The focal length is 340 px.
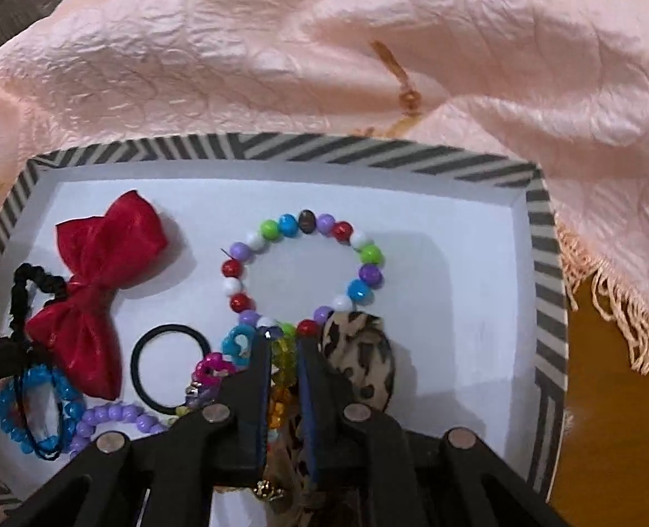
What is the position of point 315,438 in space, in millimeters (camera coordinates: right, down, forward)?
(-1, 42, 74)

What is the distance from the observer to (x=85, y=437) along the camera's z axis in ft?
0.41

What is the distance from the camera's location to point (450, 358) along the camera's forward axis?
13.6cm

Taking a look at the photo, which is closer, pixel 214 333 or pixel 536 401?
pixel 536 401

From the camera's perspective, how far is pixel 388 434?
2.82 inches

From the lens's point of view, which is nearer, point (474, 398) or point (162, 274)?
point (474, 398)

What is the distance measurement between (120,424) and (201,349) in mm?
61

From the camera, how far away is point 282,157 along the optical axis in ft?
0.53

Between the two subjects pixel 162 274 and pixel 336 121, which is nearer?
pixel 162 274

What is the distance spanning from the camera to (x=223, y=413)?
7.6 cm

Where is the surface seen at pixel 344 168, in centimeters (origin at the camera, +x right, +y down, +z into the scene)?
(1.0, -4.6, 16.2)

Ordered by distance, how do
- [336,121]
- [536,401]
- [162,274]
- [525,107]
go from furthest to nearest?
1. [336,121]
2. [162,274]
3. [525,107]
4. [536,401]

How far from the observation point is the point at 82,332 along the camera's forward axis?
5.47 inches

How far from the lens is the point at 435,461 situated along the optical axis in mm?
67

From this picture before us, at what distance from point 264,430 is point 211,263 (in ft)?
0.35

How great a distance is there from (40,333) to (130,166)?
0.12 m

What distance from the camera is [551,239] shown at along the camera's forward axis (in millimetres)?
119

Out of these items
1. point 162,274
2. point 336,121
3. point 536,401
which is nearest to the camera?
point 536,401

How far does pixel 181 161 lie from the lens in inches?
6.78

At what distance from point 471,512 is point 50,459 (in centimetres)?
20.6

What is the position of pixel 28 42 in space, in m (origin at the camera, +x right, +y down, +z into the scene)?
(-0.211, -0.166, 0.137)

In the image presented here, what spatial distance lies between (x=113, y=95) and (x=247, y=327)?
0.614 ft

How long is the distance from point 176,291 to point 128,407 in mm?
64
